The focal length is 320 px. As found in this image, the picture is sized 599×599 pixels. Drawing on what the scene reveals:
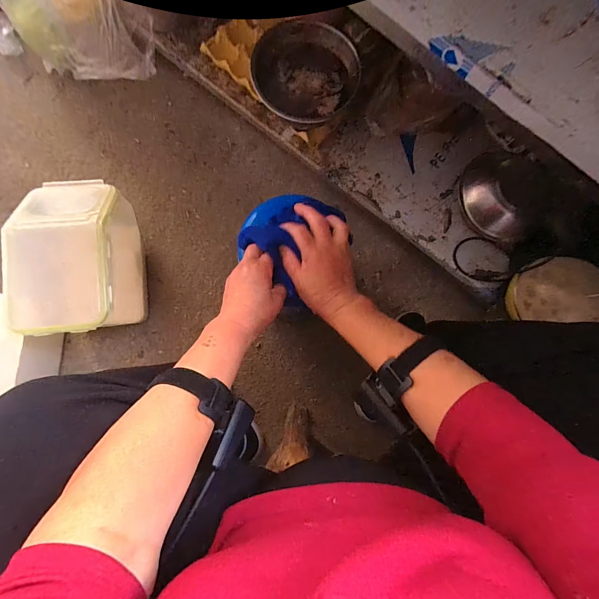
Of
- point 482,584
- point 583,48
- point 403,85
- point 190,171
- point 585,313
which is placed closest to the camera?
point 482,584

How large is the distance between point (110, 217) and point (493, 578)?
0.605 m

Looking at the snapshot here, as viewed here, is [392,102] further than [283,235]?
Yes

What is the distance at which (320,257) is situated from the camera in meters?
0.389

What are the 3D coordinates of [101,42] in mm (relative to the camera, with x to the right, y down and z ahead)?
(-343, -447, 551)

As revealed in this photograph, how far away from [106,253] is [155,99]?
0.406 m

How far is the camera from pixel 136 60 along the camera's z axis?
0.564 meters

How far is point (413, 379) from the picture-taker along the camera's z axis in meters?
0.307

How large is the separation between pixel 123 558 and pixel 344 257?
343mm

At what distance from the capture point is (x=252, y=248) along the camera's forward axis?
41.3cm

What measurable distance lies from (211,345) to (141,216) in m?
0.472

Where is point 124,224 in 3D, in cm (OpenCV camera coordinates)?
(-31.2, -13.4, 56.5)

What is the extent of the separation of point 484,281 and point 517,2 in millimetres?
407

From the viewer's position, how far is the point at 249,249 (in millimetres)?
413

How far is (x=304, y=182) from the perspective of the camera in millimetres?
700

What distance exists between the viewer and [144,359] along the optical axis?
65.9cm

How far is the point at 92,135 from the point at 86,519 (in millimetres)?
744

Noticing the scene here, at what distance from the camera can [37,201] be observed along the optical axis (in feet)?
1.718

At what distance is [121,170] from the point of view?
0.671 metres

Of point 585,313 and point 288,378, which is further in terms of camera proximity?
point 288,378

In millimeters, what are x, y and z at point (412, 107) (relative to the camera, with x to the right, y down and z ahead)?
(211, -358, 593)

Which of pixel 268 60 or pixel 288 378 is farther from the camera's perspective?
pixel 288 378

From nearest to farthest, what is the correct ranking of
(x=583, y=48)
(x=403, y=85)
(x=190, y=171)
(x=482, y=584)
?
(x=482, y=584) → (x=583, y=48) → (x=403, y=85) → (x=190, y=171)
